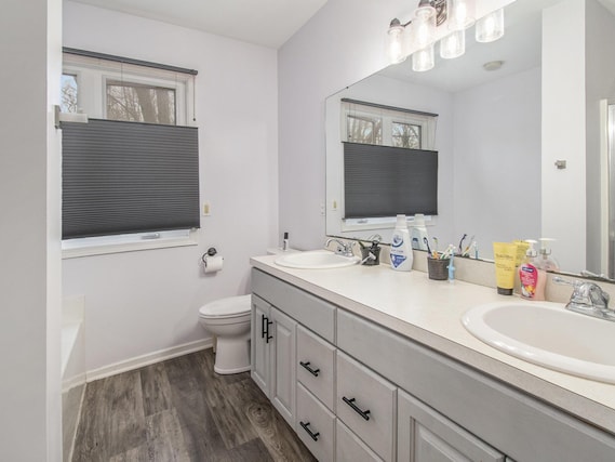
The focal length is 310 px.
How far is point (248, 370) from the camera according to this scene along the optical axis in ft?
7.48

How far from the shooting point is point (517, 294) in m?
1.13

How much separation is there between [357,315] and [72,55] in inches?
99.1

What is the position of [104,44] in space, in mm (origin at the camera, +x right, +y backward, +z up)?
(-1436, -2211, 1314)

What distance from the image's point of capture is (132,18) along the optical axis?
230 centimetres

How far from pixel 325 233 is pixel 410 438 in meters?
1.55

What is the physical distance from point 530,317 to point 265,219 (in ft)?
7.44

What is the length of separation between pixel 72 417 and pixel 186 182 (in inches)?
64.3

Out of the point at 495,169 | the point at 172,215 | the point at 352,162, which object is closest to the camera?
the point at 495,169

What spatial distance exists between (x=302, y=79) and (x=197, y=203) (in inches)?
52.3

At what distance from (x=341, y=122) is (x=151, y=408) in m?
2.16

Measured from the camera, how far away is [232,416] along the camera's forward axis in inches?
70.3

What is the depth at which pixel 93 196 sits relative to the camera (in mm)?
2172

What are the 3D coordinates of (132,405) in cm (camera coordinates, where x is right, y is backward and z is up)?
(-107, -192, -107)

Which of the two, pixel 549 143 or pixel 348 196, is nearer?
pixel 549 143

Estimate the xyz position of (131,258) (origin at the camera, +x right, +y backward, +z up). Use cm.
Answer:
(-133, -236, -20)

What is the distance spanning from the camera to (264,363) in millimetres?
1836

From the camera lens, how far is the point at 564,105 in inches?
41.2

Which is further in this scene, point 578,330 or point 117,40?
point 117,40

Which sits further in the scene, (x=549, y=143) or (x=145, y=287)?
(x=145, y=287)

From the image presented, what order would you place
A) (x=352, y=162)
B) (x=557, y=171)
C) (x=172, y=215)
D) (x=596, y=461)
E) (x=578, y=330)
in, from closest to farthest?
(x=596, y=461), (x=578, y=330), (x=557, y=171), (x=352, y=162), (x=172, y=215)

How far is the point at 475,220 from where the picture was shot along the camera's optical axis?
4.51ft

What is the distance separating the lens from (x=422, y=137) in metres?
1.61
